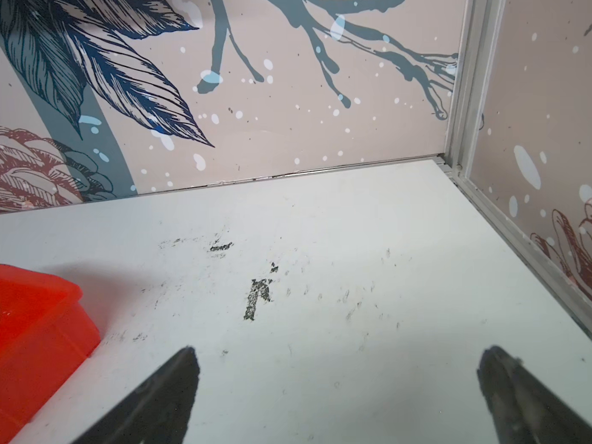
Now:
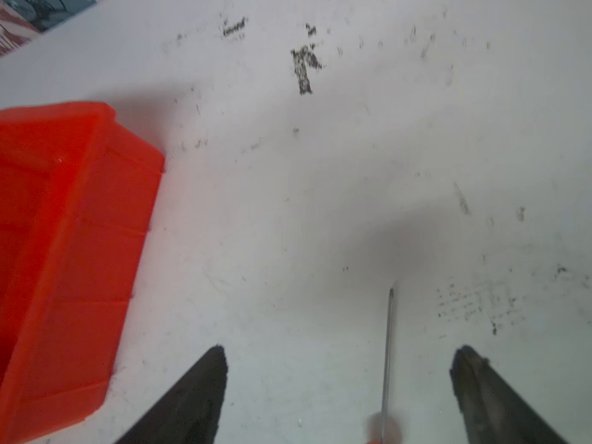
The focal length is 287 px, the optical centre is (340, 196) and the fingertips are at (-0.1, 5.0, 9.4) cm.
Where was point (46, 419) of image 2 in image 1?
out of view
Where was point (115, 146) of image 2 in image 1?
[61, 326]
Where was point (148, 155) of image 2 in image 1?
[85, 338]
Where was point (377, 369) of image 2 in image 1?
out of view
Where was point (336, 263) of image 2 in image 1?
out of view
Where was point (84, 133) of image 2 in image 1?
[44, 305]
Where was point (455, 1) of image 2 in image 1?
[382, 281]
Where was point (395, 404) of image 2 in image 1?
out of view
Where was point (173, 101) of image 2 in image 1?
[139, 290]
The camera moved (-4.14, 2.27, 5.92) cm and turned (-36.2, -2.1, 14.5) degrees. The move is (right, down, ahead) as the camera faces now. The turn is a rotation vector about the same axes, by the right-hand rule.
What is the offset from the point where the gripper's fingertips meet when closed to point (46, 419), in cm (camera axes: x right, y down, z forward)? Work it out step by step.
Match in image 1: out of view, so can't triangulate
Depth by eye ≈ 15.6 cm
Right of the camera ≈ -16.1 cm
Down from the camera ≈ 11.4 cm
From the fingertips = (right, down, depth) - fingertips = (-16.1, 11.4, 15.6) - (-0.1, 5.0, 9.4) = (-16.0, 6.4, 6.2) cm
If I closed now, would that point be between the fingertips? no
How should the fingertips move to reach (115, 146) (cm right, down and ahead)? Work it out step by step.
Match in image 1: (61, 326)
Lens distortion: small, but non-square pixels can throw off triangulation
Depth by eye ≈ 19.7 cm
Right of the camera ≈ -15.5 cm
Down from the camera ≈ -3.2 cm
From the fingertips = (right, down, depth) - fingertips = (-15.5, -3.2, 19.7) - (-0.1, 5.0, 9.4) = (-15.4, -8.2, 10.3) cm
If I closed now, would that point be between the fingertips? no
